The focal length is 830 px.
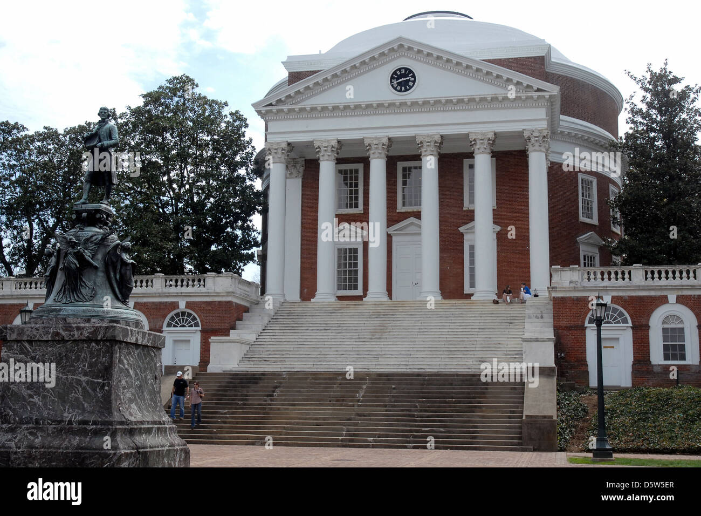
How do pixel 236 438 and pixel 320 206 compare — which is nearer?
pixel 236 438

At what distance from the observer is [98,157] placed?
13.1 m

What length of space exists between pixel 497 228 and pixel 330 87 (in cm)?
1114

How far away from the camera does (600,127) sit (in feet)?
169

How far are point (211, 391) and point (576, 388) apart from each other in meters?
13.1

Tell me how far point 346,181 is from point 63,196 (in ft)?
54.8

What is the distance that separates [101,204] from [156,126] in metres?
33.4

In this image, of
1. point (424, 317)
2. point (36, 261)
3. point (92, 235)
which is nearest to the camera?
point (92, 235)

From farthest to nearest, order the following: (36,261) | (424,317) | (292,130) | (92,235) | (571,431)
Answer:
1. (36,261)
2. (292,130)
3. (424,317)
4. (571,431)
5. (92,235)

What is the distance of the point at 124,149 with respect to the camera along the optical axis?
45.1 m

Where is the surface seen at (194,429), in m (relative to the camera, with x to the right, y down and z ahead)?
(-4.79, 5.27, 25.48)

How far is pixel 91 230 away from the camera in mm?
12555

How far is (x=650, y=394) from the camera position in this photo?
2645 centimetres

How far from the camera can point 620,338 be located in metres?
32.5

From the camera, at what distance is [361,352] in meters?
32.6

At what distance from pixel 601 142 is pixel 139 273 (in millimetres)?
27442

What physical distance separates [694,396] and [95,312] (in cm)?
1989

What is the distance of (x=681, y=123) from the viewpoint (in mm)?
40125

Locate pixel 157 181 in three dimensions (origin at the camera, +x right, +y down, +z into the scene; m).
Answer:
(-10.45, -4.14, 45.03)

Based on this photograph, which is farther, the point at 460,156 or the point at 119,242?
the point at 460,156

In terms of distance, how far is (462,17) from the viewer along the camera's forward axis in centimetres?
5856

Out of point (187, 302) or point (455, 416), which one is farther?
point (187, 302)

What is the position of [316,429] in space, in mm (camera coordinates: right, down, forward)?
(-1029, 5144, 24953)
